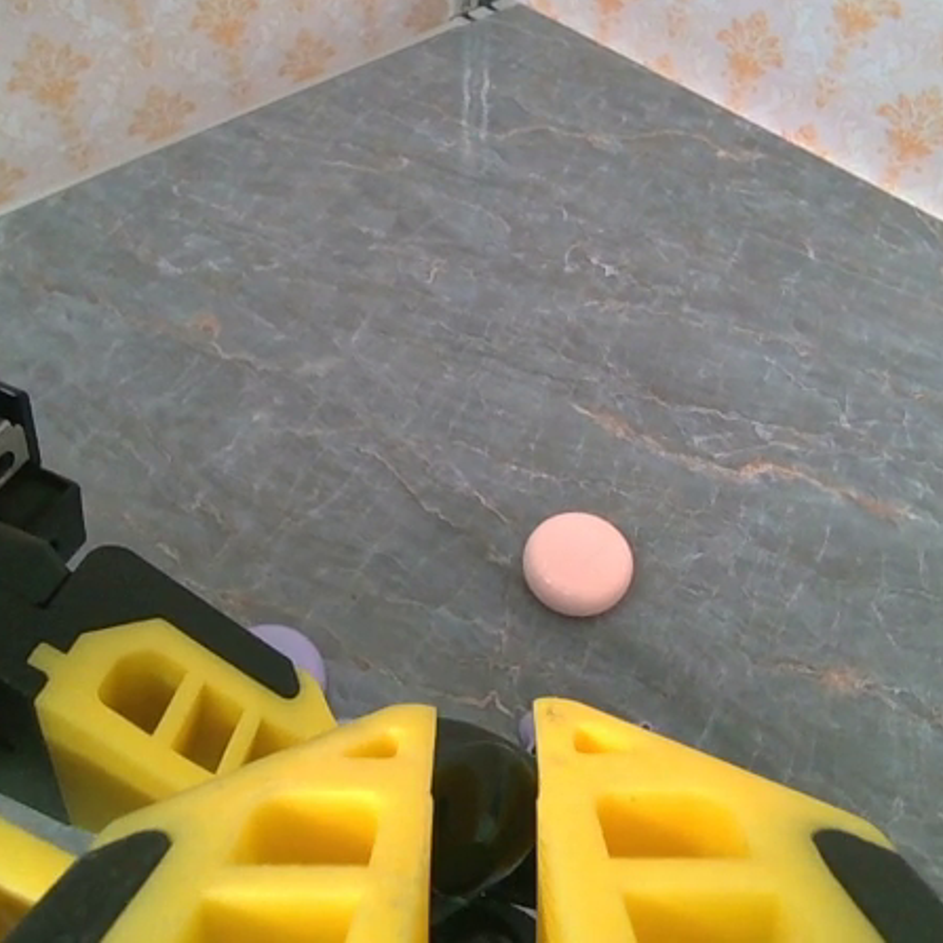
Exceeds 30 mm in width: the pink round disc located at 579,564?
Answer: yep
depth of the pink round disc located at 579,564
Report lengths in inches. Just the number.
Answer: 14.4
